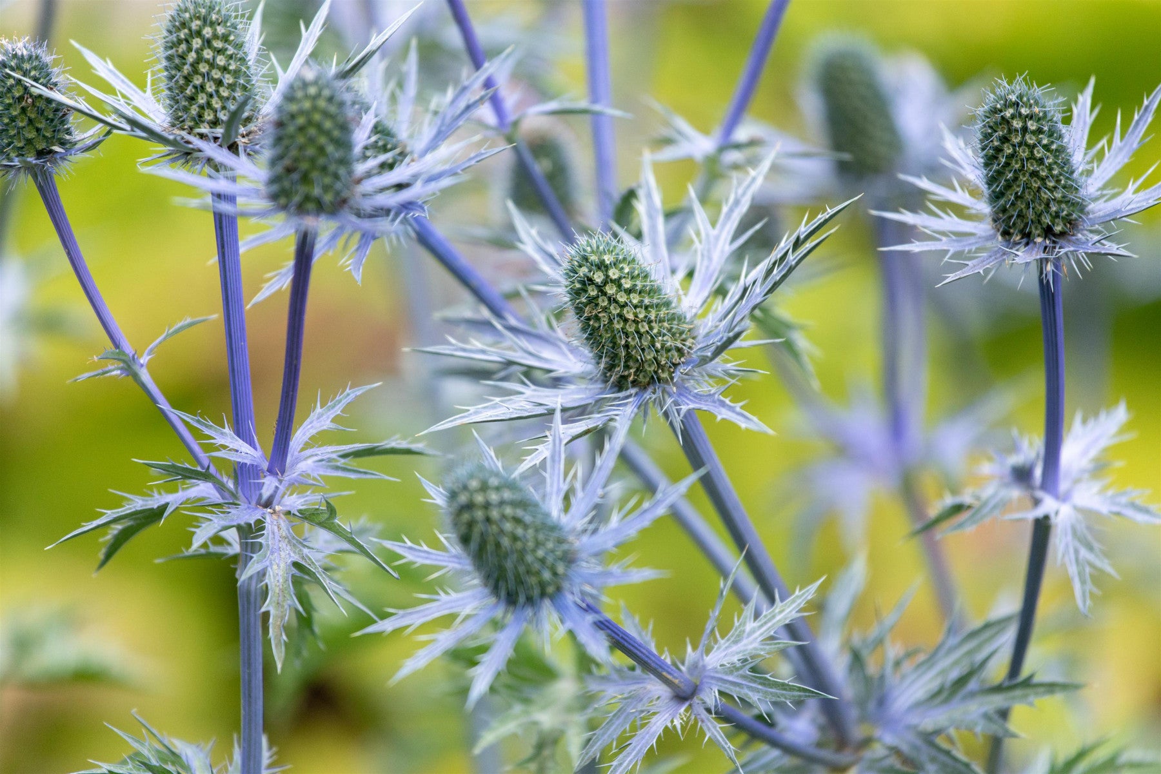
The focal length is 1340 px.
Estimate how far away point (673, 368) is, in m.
0.163
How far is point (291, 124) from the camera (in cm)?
13.7
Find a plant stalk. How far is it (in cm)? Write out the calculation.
Pixel: (762, 566)
Edges: (680, 418), (854, 738)
Size in the image = √((854 − 680)² + (738 − 418)²) = 364 px
Physical size ≈ 4.6 cm
Distance = focal length × physical size ÷ size in the image = 1340 × 4.6 ÷ 364 = 16.9 cm
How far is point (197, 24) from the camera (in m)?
0.152
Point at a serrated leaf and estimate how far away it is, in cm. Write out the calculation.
Pixel: (339, 531)
Edges: (300, 508), (398, 576)
Size in the image = √((398 − 300)² + (576 − 508)²) = 119 px
Physical size ≈ 1.3 cm
Distance = focal length × physical size ÷ size in the image = 1340 × 1.3 ÷ 119 = 14.6 cm
